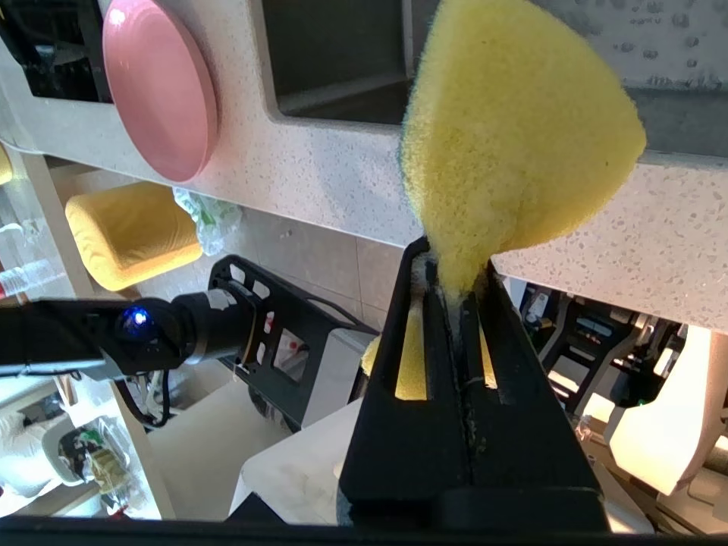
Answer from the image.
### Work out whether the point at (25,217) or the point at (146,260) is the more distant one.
The point at (146,260)

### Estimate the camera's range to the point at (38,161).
108.6 cm

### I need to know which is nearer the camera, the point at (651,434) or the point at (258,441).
The point at (651,434)

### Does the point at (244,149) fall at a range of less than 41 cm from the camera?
No

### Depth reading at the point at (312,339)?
59.5 cm

